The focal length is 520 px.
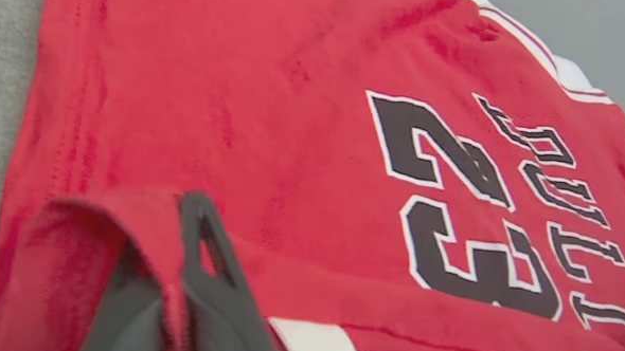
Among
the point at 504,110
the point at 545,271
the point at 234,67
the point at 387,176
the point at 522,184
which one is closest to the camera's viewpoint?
the point at 234,67

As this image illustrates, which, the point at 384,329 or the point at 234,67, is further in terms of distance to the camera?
the point at 234,67

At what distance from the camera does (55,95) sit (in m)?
0.131

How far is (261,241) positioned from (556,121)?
0.246 meters

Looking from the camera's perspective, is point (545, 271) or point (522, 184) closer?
point (545, 271)

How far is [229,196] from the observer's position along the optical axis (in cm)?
15.9

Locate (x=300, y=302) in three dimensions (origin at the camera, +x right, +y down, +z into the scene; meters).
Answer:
(-0.004, 0.037, 0.151)

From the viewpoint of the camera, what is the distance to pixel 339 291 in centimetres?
16.4

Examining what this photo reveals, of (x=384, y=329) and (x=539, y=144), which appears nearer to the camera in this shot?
(x=384, y=329)

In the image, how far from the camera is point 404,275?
0.635 feet

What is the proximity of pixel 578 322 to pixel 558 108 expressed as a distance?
0.149 meters

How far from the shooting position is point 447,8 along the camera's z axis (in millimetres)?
317

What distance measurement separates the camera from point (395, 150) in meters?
0.228

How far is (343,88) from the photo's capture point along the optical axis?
227 mm

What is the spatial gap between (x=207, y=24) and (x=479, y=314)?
145mm

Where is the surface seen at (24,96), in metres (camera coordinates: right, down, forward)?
(-0.080, -0.022, 0.132)

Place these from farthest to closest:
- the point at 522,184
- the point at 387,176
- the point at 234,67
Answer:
the point at 522,184, the point at 387,176, the point at 234,67

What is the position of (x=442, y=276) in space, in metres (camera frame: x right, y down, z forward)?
(0.046, 0.037, 0.206)

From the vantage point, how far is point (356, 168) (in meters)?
0.206

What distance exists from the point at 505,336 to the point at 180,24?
163mm

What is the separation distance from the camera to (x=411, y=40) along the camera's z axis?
28.6 centimetres

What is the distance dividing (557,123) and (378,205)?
0.185m

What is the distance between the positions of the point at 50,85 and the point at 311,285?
3.77 inches
